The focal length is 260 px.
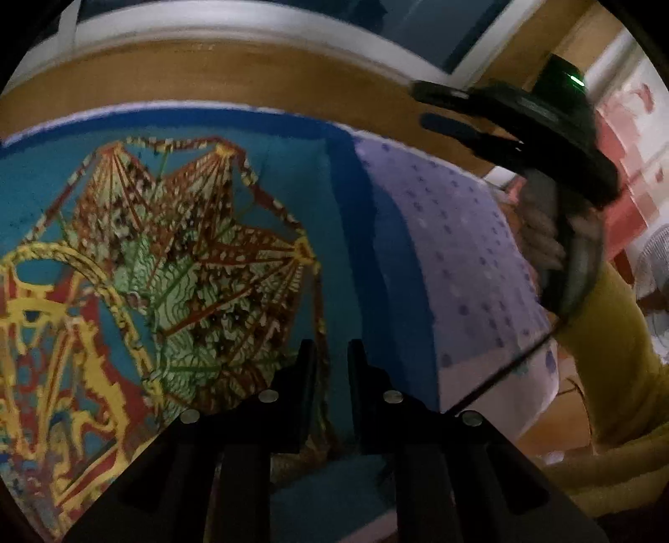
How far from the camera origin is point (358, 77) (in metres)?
0.246

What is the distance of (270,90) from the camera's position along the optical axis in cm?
23.5

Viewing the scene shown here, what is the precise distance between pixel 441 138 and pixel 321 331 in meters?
0.388

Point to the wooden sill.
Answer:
(208, 75)

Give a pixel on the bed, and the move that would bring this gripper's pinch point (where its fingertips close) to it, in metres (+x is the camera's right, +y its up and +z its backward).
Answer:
(468, 259), offset (0.150, 0.060, -0.123)

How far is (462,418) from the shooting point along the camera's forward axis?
63mm

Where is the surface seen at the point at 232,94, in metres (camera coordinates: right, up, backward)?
(-0.115, 0.218, -0.221)

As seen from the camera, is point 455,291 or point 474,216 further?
point 474,216

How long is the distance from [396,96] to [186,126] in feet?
0.889

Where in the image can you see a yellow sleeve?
(619, 359)

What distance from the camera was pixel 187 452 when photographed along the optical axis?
0.052 meters

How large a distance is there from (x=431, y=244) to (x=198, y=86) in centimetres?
31.0

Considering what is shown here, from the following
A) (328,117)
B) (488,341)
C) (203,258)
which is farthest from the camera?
(328,117)

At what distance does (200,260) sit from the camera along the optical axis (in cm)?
14.1

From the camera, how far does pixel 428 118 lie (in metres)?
0.179

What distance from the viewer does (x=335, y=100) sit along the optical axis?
268 millimetres

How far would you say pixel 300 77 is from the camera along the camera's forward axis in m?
0.231

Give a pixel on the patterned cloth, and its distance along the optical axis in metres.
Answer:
(200,259), 0.141 metres

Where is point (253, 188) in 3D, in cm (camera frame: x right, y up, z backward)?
(-5.9, 7.1, -17.6)

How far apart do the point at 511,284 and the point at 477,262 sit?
0.081 m

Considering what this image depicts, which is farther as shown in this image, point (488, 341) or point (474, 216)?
point (474, 216)
